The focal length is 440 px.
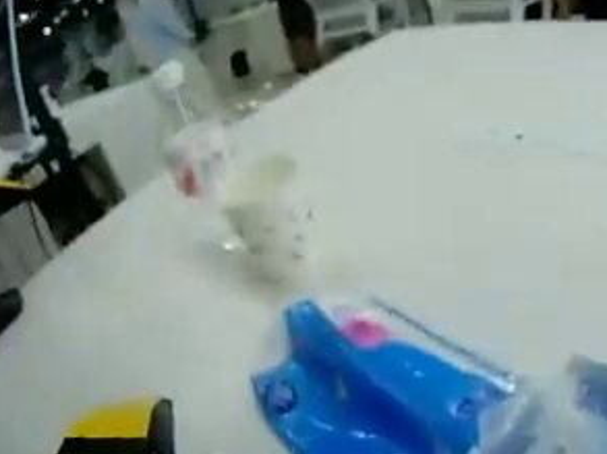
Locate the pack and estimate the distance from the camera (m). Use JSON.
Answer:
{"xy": [376, 403], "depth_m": 0.197}

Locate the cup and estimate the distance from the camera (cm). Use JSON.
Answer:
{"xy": [266, 212], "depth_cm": 30.2}

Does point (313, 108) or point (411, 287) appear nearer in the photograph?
point (411, 287)

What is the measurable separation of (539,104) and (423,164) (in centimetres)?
17.8

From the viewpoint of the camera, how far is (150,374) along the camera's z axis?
1.008ft

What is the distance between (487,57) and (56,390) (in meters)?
0.758

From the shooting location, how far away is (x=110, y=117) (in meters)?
1.872

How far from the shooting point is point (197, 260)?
41.7cm

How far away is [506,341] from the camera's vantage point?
0.730 ft

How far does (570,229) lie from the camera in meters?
0.271

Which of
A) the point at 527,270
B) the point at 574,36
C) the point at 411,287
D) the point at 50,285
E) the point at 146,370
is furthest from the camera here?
the point at 574,36

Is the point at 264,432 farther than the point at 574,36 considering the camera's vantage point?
No

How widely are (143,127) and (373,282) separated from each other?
6.350 ft

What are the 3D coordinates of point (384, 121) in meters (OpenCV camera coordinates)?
(0.101, -0.136, 0.544)

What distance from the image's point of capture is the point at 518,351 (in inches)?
8.39

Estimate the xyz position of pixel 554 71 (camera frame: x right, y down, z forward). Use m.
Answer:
(0.346, -0.224, 0.519)

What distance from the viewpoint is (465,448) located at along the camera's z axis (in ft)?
0.496

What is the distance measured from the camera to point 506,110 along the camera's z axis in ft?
1.512

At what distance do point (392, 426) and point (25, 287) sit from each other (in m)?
0.554
